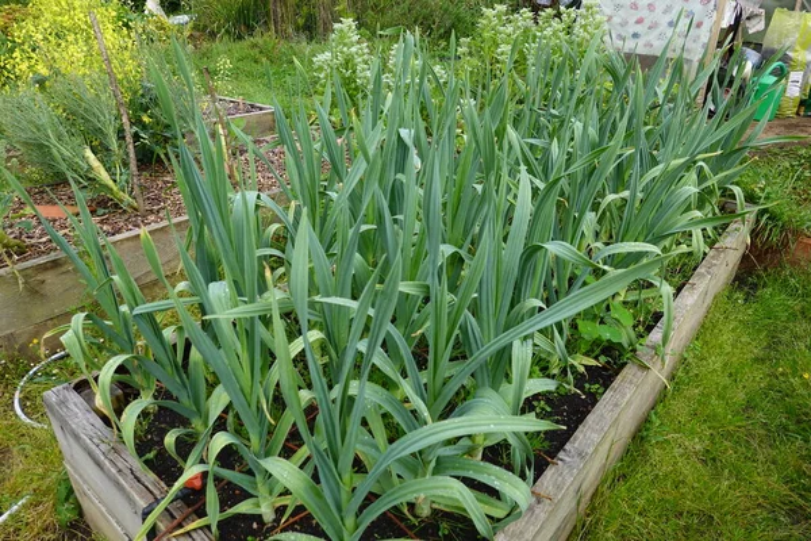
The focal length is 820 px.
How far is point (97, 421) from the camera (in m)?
3.108
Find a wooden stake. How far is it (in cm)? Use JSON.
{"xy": [122, 111], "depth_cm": 398.3}
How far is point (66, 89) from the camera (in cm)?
479.5
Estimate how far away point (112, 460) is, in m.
3.001
